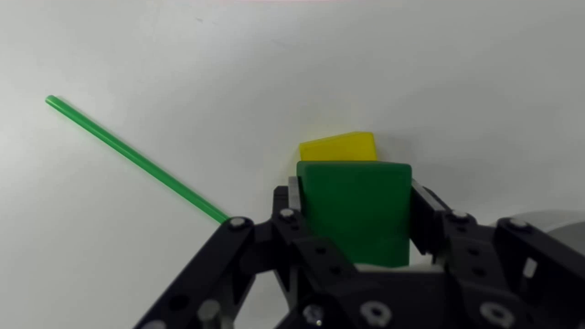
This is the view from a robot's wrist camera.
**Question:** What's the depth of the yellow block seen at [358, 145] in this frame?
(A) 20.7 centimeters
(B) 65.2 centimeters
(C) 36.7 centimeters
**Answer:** (A)

